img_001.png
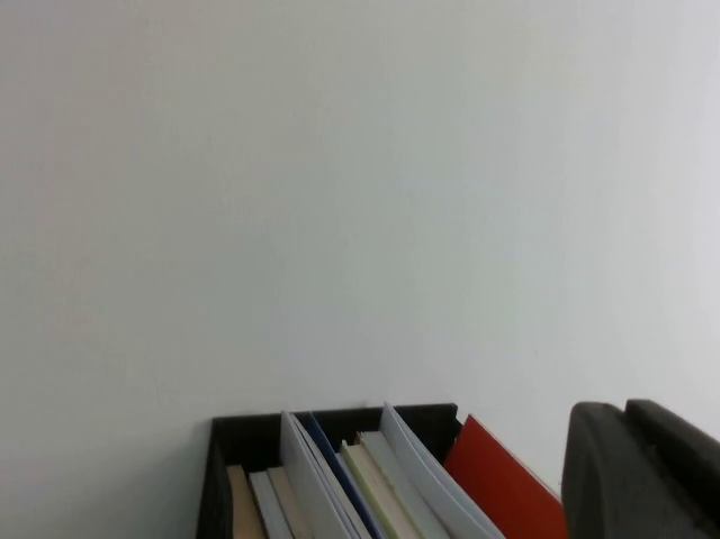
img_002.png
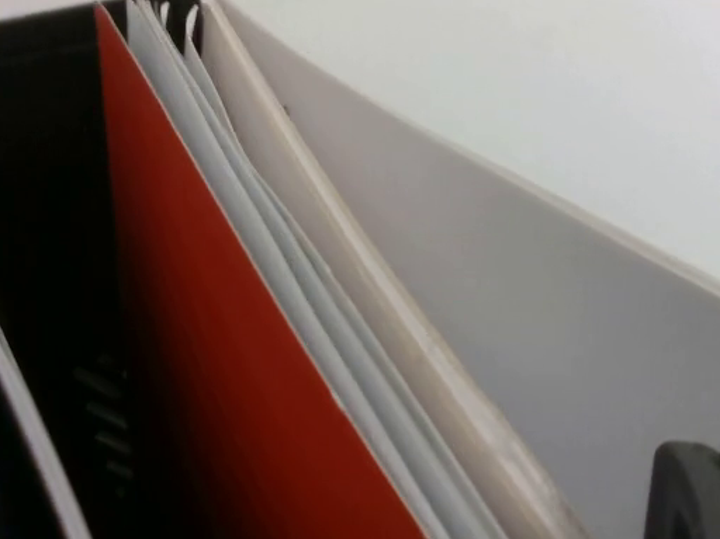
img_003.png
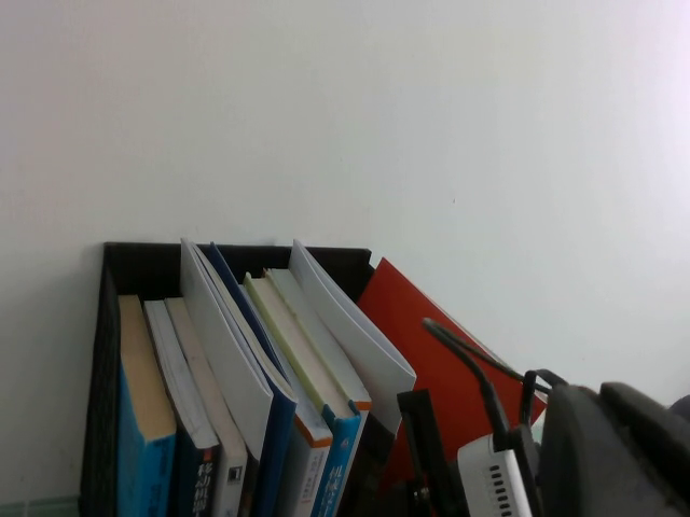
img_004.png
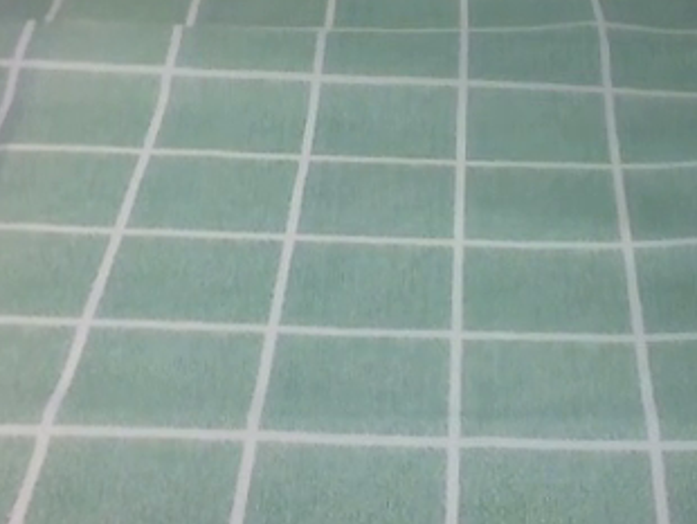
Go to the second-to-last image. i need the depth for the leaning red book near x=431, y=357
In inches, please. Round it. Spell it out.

Twenty inches

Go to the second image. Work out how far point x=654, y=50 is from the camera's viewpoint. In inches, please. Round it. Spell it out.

Fifteen inches

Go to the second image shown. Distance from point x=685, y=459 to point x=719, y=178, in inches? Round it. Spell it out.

Fifteen inches

